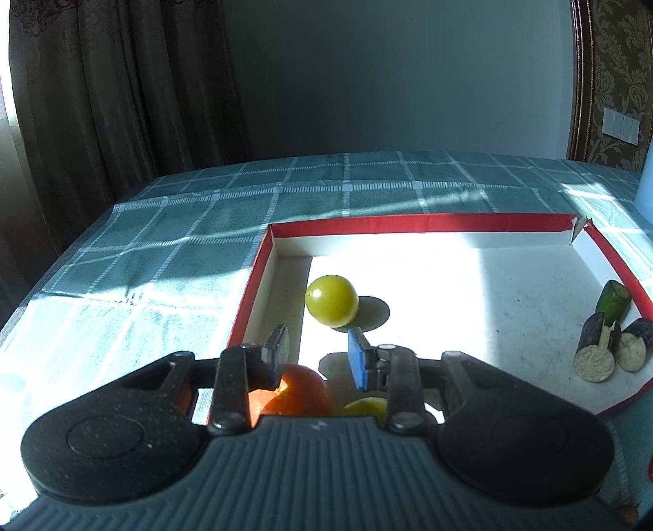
How far apart, point to point, are the spot at [278, 103] and the spot at [134, 244]? (in centimetres) A rough figure will do.
=> 93 centimeters
Is the camera closer to the spot at [417, 393] than to the spot at [134, 244]? (yes/no)
=> Yes
In this picture, how far from the camera is the spot at [278, 103]? (in centimetres) A rough figure will do.
=> 105 centimeters
Depth estimate for the spot at [477, 193], please. (in centimetres) A rough figure will do.
=> 35 centimeters
I want to know how far the spot at [471, 160] is from the spot at [477, 193]. (in centimetres) A rough figure will do.
=> 14 centimeters
